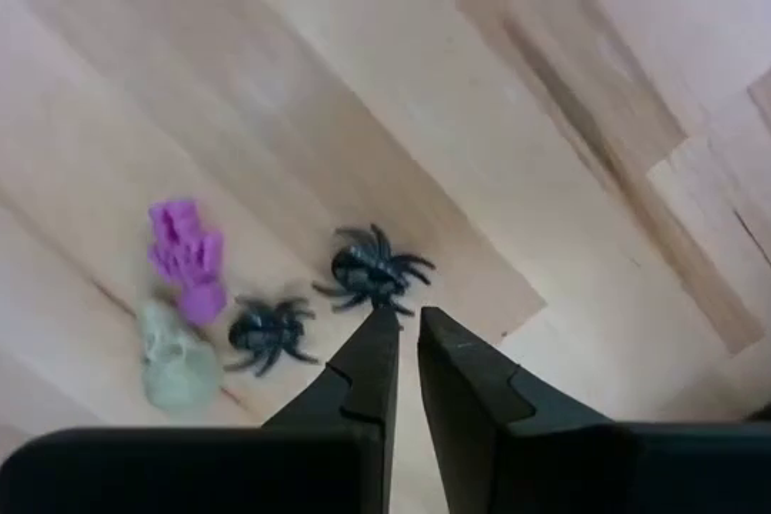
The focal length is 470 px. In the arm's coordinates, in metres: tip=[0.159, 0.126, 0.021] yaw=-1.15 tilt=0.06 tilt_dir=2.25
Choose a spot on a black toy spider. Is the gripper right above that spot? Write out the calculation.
Black toy spider: at (266, 329)
Where the gripper would land: (415, 280)
Gap right in the image ≈ -0.044 m
Gap up in the image ≈ -0.014 m
Image right, in the arm's axes = (cos(yaw), sin(yaw)) = (cos(-1.15), sin(-1.15)) = (0.408, -0.913)
Image up, in the arm's axes = (-sin(yaw), cos(yaw)) = (0.913, 0.408)
Move = gap right × image right + gap up × image up = -0.044 × (0.408, -0.913) + (-0.014) × (0.913, 0.408) = (-0.031, 0.034) m
New position = tip + move = (0.159, 0.126) + (-0.031, 0.034) = (0.128, 0.160) m
Distance to move = √((-0.031)² + 0.034²) = 0.046 m
Lined up (within 0.02 m)? 0.046 ≥ 0.02, so no
